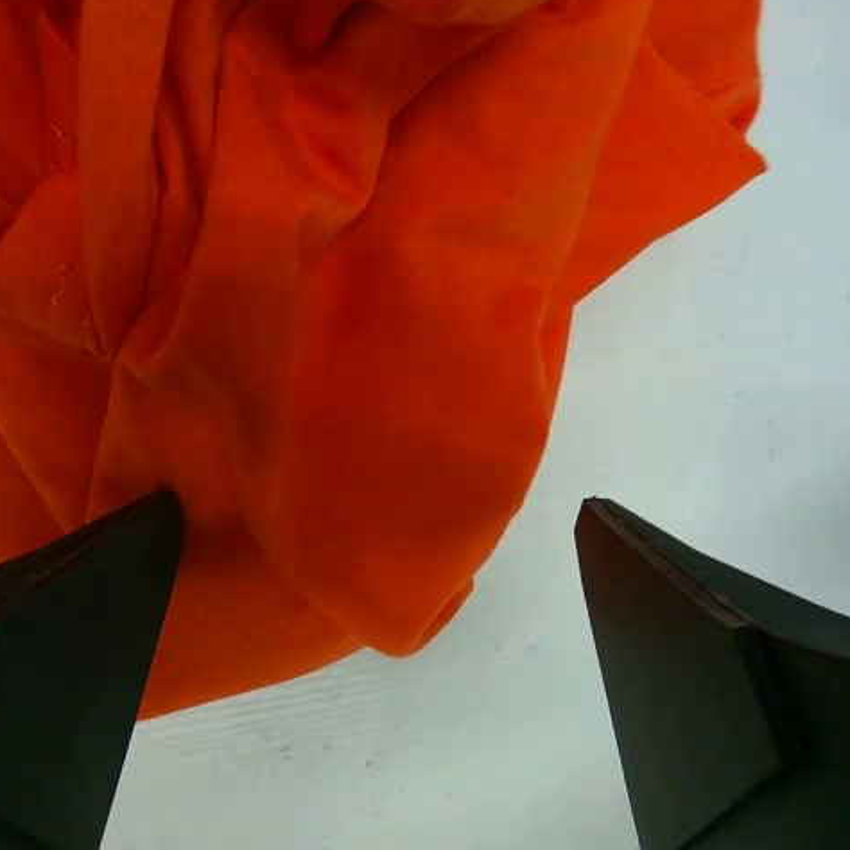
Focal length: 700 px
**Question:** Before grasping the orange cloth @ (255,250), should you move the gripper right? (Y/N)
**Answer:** N

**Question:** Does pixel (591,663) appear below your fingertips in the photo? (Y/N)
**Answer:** Y.

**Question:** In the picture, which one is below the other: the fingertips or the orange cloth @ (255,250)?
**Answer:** In the picture, the fingertips are below the orange cloth @ (255,250).

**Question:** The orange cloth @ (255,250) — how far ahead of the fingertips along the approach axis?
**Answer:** Around 1.1 centimetres to go.

